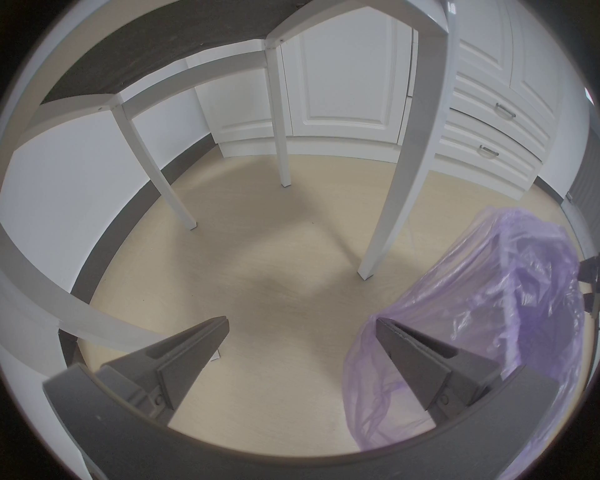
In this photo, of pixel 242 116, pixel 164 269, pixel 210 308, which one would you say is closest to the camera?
pixel 210 308

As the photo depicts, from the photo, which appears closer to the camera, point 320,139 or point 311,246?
point 311,246

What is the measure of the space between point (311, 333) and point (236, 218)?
0.355m

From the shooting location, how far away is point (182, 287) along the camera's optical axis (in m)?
0.326

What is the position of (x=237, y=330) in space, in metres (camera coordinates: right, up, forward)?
(-0.114, -0.167, 0.266)

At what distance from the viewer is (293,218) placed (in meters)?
0.422

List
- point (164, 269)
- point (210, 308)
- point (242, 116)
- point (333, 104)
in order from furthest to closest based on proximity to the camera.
point (242, 116)
point (333, 104)
point (164, 269)
point (210, 308)

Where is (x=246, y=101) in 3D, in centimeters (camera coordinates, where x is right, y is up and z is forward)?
(-20.2, 53.4, 48.1)

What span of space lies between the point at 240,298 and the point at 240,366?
0.128 m

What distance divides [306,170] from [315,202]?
18.8 centimetres

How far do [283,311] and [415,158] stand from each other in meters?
0.295

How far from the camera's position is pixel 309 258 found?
345 millimetres

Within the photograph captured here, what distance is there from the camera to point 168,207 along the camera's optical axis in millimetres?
538

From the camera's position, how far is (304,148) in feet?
2.033

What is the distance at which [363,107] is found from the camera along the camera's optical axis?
42.5cm

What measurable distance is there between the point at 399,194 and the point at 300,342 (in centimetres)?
26.3

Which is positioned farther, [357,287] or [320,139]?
[320,139]

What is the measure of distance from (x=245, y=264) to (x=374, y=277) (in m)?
0.277

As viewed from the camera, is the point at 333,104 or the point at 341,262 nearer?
the point at 341,262

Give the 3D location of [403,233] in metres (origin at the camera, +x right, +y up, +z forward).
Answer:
(0.259, 0.019, 0.361)

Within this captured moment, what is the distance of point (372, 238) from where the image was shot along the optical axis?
22.4 centimetres

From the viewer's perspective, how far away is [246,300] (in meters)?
0.300

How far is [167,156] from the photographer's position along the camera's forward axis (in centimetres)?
59.7
